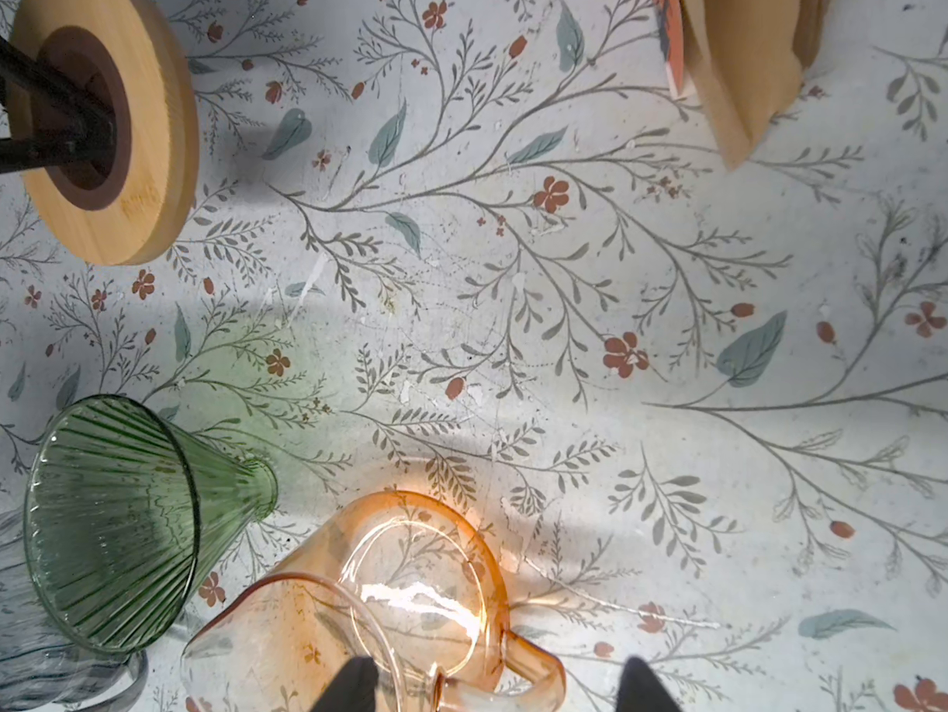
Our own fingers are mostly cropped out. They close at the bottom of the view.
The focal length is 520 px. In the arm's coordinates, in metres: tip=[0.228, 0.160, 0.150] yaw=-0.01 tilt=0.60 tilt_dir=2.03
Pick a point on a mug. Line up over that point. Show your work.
Mug: at (391, 588)
Spot straight below the gripper: (589, 531)
Error right in the picture ≈ -0.097 m
Error up in the picture ≈ -0.030 m
Picture right, in the arm's axes = (cos(yaw), sin(yaw)) = (cos(-0.01), sin(-0.01)) = (1.000, -0.010)
Picture up, in the arm's axes = (-sin(yaw), cos(yaw)) = (0.010, 1.000)
Move = error right * picture right + error up * picture up = -0.097 * (1.000, -0.010) + (-0.030) * (0.010, 1.000) = (-0.097, -0.029) m
Target = tip + move = (0.228, 0.160) + (-0.097, -0.029) = (0.131, 0.131) m
Distance to move = sqrt((-0.097)^2 + (-0.029)^2) = 0.101 m
Lined up before moving (within 0.02 m)? 0.101 >= 0.02, so no
